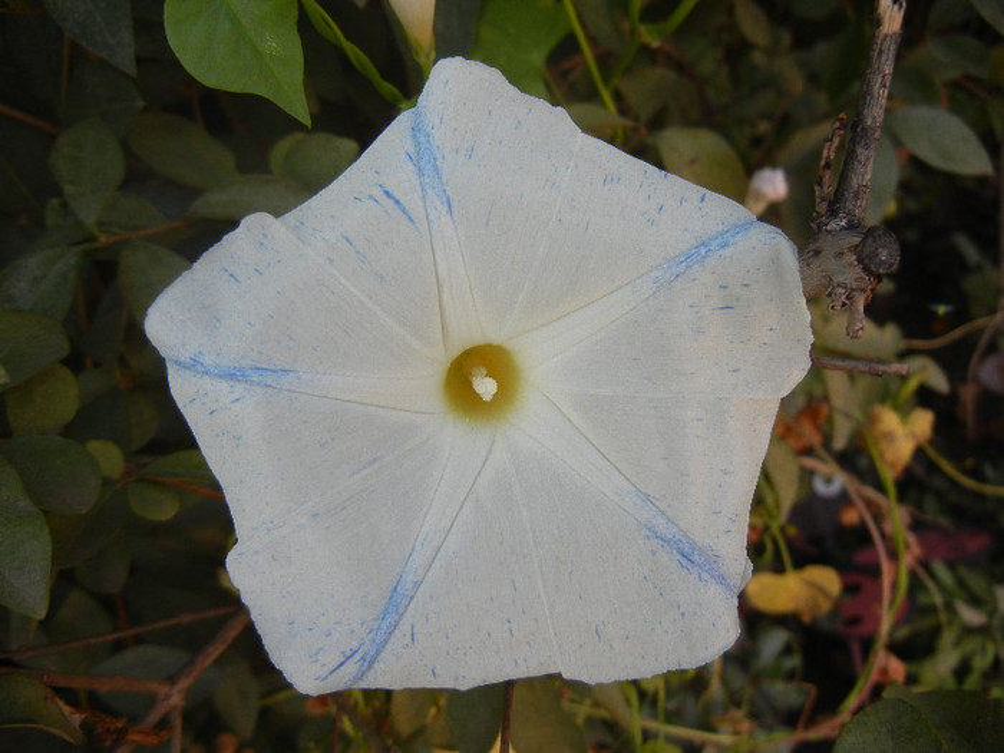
How far from the camera would you say the spot at pixel (326, 624) is?
[1] 48.7 centimetres
[2] 7.9 centimetres
[3] 14.5 centimetres
[4] 26.6 centimetres
3
camera to the dry brown stick located at (190, 676) distance pls
[1] 8.6 centimetres
[2] 4.3 centimetres
[3] 17.4 centimetres
3
What's the range from the camera to the green leaf located at (250, 198)?
[1] 32.2 centimetres
[2] 16.2 centimetres
[3] 64.1 centimetres
[4] 8.1 centimetres
2
Depth estimate for the spot at pixel (443, 139), please.
[1] 9.6 centimetres
[2] 4.5 centimetres
[3] 13.9 centimetres
[4] 6.6 centimetres
3
What's the distance from my viewpoint to the spot at pixel (722, 621)?
[1] 15.1 centimetres
[2] 8.8 centimetres
1
I'd like the distance from the camera to the spot at pixel (324, 605).
[1] 14.5 centimetres
[2] 7.8 centimetres
[3] 2.2 centimetres
[4] 4.2 centimetres
1
Between the spot at pixel (722, 621) and the spot at pixel (443, 139), how far is it?
[1] 6.7 centimetres
[2] 2.6 centimetres
[3] 4.2 centimetres
1
